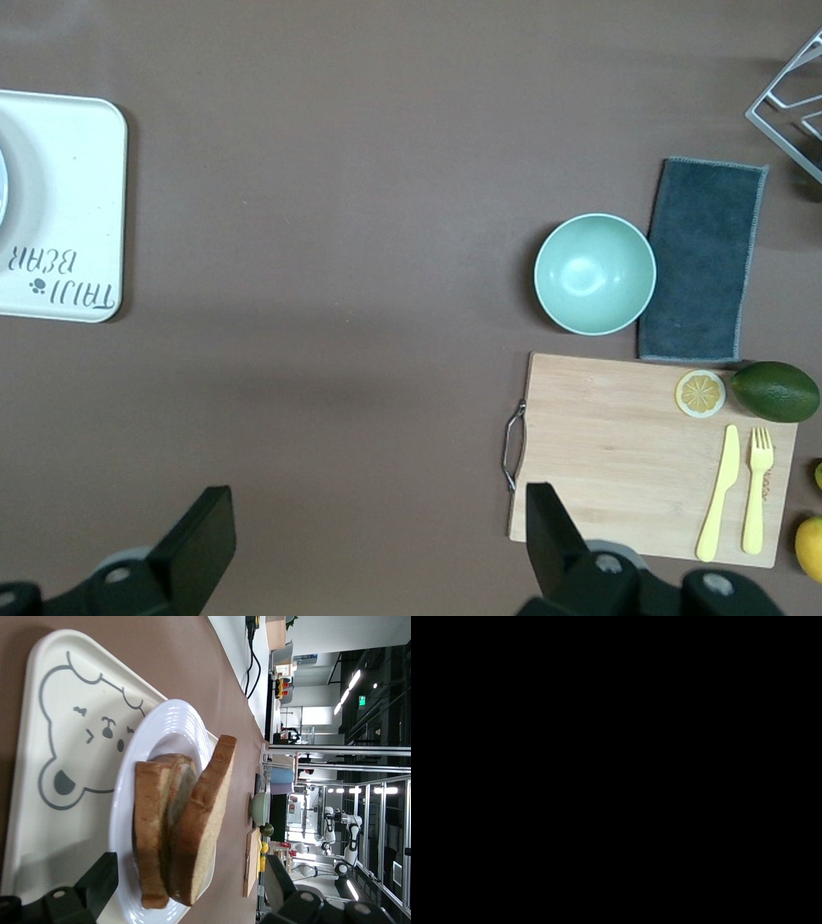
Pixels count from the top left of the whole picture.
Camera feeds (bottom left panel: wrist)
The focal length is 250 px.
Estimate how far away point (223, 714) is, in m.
0.527
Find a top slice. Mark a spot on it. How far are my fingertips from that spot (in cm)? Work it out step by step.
Where the fingertips would meet: at (192, 867), depth ≈ 16.4 cm
Top slice: at (204, 821), depth ≈ 16.9 cm
Ahead = object depth - fingertip depth = 16.9 - 16.4 = 0.5 cm
Right of the fingertips ≈ 0.8 cm
Down from the fingertips ≈ -2.9 cm
Straight-line distance = √(ahead² + right² + down²) = √(0.5² + 0.8² + (-2.9)²) = 3.0 cm
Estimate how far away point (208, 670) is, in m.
0.427
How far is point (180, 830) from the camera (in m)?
0.171
